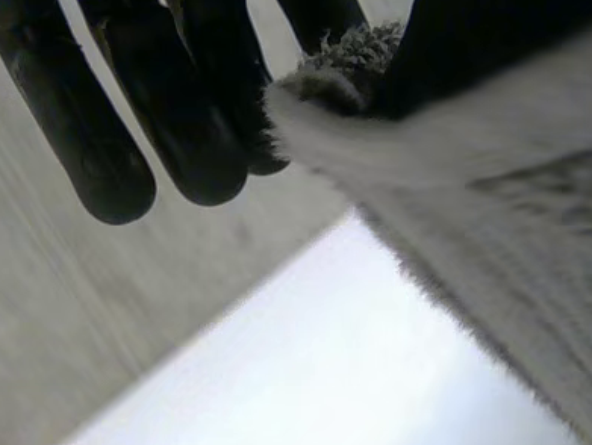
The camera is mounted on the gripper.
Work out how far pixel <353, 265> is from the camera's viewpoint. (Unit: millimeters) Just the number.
698
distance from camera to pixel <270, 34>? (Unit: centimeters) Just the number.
84
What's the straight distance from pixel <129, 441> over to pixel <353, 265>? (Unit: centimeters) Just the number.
31
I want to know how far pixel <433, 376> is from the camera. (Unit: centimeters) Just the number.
43
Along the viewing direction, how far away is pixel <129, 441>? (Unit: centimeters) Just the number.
58
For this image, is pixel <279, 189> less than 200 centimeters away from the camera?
Yes.
